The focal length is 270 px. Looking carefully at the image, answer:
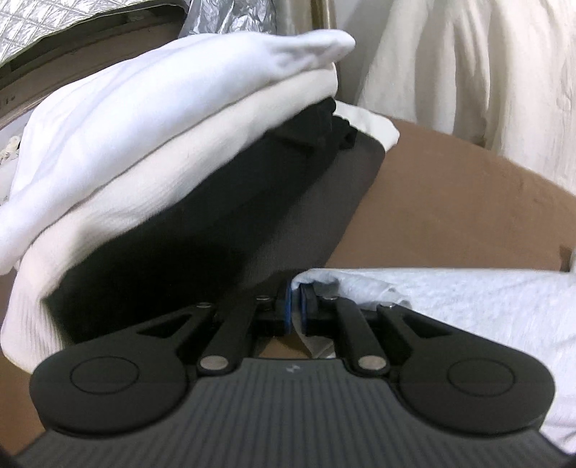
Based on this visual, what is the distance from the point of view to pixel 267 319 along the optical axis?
0.10 metres

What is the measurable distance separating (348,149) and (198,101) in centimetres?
19.4

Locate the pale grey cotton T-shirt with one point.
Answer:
(450, 299)

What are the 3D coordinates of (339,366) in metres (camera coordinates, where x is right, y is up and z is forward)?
(0.012, -0.034, 0.062)

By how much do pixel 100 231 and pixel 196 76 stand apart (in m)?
0.11

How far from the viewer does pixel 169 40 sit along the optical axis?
654mm

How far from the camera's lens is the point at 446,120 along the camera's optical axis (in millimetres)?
572

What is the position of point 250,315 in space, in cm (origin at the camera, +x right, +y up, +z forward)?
(-1.6, -2.9, 9.3)

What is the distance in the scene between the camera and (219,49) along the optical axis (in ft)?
0.48

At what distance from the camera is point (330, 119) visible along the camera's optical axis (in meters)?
0.27

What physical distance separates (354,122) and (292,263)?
26.6 centimetres

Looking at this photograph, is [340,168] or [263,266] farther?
[340,168]

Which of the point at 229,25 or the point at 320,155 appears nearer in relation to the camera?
the point at 320,155

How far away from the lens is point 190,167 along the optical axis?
15.7cm

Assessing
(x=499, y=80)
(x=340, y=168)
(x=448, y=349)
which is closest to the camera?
(x=448, y=349)

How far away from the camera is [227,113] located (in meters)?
0.17

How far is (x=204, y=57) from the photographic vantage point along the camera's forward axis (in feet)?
0.46
